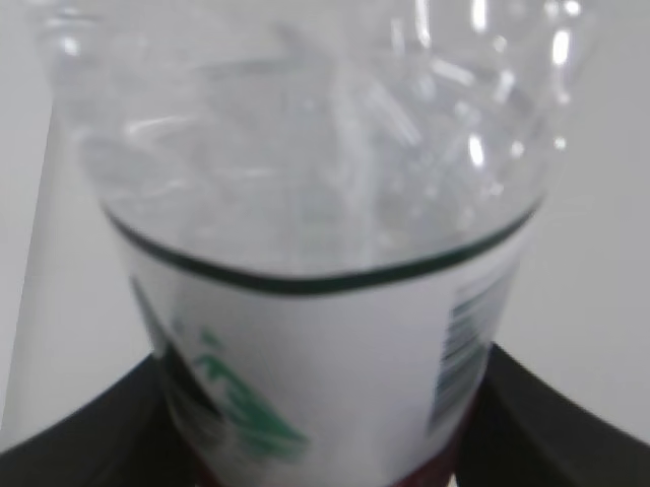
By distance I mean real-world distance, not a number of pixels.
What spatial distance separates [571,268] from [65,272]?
419 mm

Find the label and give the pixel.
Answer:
(335, 375)

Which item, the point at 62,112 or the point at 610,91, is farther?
the point at 62,112

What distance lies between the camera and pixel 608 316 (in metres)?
0.35

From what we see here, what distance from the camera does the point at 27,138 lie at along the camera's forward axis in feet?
1.57

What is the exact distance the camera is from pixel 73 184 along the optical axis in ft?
1.59

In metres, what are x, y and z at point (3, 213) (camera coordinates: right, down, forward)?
(-0.275, -0.010, 0.427)

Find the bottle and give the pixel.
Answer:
(316, 153)

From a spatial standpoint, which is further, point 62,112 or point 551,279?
point 62,112

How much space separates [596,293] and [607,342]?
0.03m

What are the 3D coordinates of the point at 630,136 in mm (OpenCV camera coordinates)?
(228, -67, 378)

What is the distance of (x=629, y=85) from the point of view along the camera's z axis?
1.277ft

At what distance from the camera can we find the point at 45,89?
524mm

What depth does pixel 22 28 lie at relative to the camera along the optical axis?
489mm

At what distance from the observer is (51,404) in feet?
1.31

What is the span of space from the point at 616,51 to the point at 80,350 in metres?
0.50

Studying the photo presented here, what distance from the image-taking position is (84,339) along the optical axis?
421mm

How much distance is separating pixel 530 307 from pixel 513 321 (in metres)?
0.02
